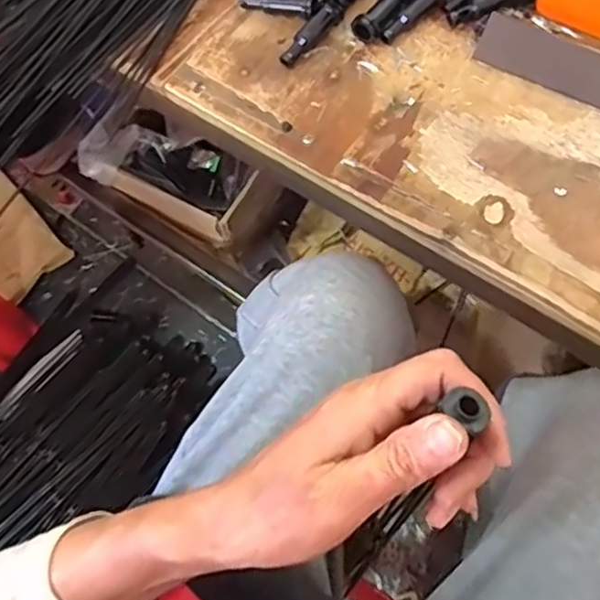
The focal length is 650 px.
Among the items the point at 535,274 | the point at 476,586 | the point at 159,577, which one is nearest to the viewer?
the point at 159,577

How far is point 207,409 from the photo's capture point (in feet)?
1.715

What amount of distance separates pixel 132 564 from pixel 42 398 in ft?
2.828

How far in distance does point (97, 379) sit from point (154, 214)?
0.288m

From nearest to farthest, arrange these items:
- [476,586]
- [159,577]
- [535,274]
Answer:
1. [159,577]
2. [535,274]
3. [476,586]

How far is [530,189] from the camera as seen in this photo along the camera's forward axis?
46.1 centimetres

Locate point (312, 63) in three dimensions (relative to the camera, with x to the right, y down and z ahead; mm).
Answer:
(10, -195, 505)

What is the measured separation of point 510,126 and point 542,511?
0.881 ft

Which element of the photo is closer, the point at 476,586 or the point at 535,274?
the point at 535,274

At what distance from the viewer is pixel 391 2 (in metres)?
0.509

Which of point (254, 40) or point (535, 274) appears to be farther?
point (254, 40)

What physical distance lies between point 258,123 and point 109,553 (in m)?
0.310

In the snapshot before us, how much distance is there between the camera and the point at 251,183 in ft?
3.457

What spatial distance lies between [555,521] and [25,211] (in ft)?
3.760

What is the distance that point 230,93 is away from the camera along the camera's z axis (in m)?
0.504

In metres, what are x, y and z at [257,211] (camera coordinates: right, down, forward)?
(-0.074, -0.157, 1.102)

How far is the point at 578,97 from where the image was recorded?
0.481 m

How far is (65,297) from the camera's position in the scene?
122.4cm

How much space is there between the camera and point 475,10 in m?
0.501

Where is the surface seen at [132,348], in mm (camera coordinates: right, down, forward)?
(-285, 74, 1121)

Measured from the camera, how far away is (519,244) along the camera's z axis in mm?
447

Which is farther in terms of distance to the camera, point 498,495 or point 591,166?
point 498,495

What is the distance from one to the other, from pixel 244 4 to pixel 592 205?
324 mm
